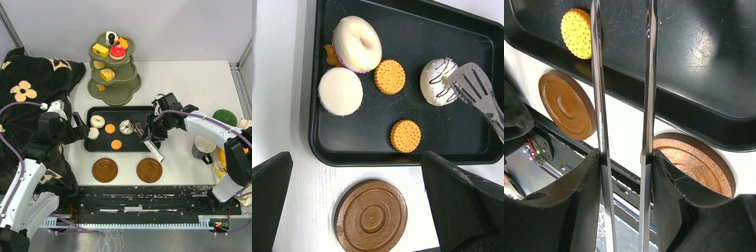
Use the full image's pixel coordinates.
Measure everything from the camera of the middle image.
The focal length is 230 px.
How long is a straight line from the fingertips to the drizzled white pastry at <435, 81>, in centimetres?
22.3
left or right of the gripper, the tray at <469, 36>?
right
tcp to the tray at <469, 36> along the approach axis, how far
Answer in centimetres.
28.4
